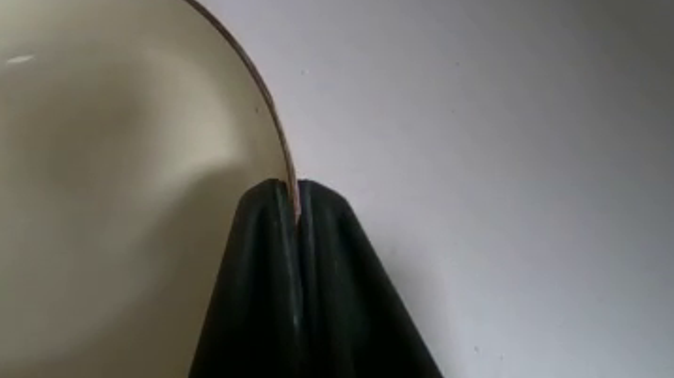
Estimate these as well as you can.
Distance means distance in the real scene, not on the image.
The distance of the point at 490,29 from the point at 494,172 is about 36 millimeters.
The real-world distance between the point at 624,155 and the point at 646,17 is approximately 38 millimeters.
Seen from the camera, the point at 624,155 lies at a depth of 147 millimeters.
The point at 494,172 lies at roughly 144 millimeters from the camera.
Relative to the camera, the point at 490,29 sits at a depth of 156 millimeters.
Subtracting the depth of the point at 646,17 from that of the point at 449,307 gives -25 millimeters.
